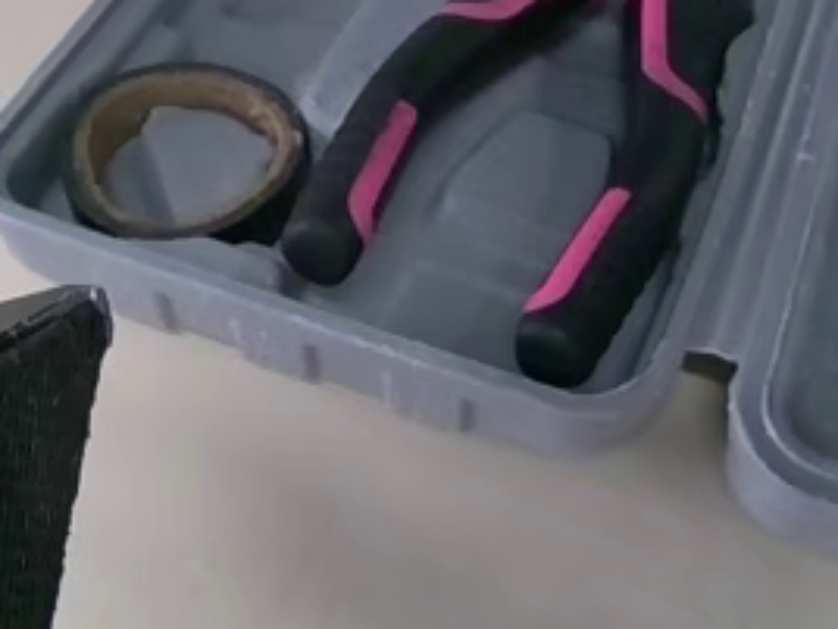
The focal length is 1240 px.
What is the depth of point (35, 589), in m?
0.086
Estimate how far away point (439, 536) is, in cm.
18.6
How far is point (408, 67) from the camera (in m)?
0.221
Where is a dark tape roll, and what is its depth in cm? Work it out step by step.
Location: (114, 111)
Opposite edges: (71, 147), (308, 156)
Apparent size = √((308 − 71)² + (156 − 147)²) = 237 px
Physical size ≈ 4.2 cm
Depth = focal length × physical size / apparent size = 1240 × 4.2 / 237 = 22.0 cm
